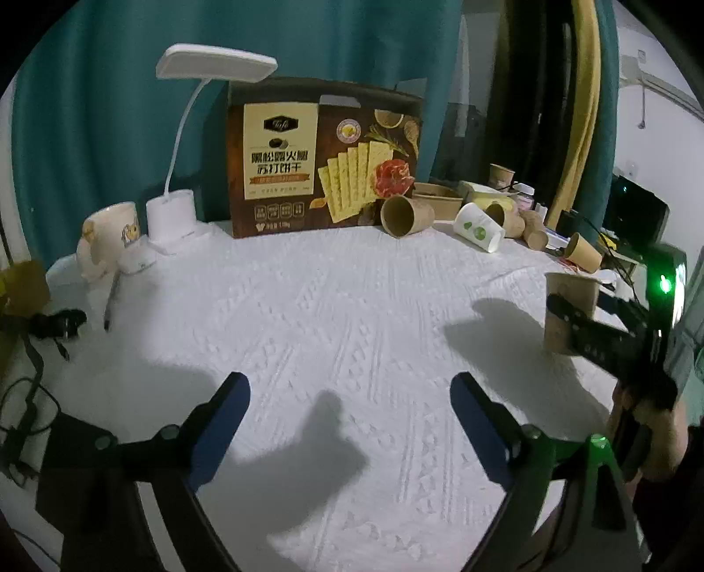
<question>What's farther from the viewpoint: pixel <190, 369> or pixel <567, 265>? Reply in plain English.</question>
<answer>Ranking pixel <190, 369> and pixel <567, 265> by depth, the farther comes out as pixel <567, 265>.</answer>
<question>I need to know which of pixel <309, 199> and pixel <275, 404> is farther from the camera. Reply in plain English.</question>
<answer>Of pixel <309, 199> and pixel <275, 404>, the more remote from the camera is pixel <309, 199>.</answer>
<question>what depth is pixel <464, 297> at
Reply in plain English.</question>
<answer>In camera coordinates, pixel <464, 297> has a depth of 0.33 metres.</answer>
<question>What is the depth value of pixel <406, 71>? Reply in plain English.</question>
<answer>The distance from the camera to pixel <406, 71> is 0.41 metres.</answer>
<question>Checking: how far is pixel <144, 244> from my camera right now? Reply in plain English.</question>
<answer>The z-distance from the camera to pixel <144, 244> is 0.33 metres.</answer>
